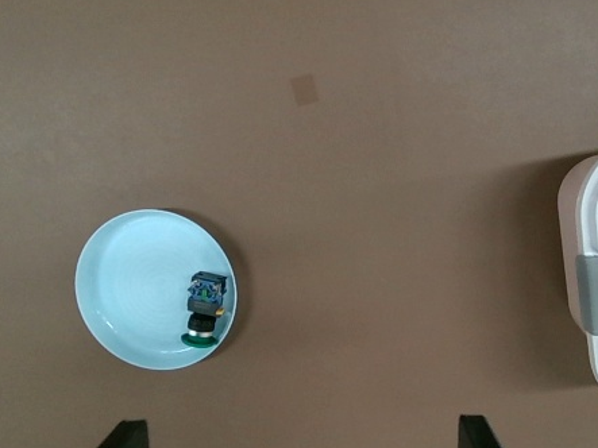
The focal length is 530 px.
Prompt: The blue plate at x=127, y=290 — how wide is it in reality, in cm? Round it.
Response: 19 cm

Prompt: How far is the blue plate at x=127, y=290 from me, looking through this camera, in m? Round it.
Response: 0.60 m

